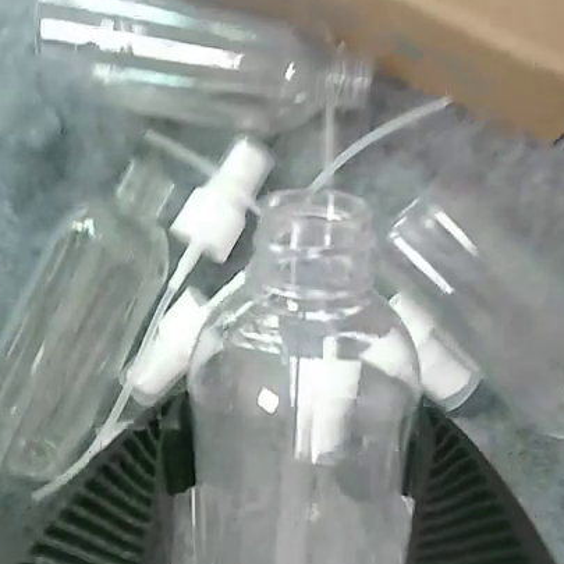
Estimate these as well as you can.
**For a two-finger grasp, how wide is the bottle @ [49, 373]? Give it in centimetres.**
Roughly 4.9 centimetres

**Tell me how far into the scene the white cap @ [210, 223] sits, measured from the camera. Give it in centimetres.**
Roughly 22.4 centimetres

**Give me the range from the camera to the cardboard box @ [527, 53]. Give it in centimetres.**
Roughly 19.1 centimetres

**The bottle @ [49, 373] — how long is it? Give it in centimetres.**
Roughly 13.1 centimetres

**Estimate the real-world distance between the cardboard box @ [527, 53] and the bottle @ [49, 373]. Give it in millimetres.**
Roughly 201 millimetres

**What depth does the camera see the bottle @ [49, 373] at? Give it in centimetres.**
Roughly 24.3 centimetres

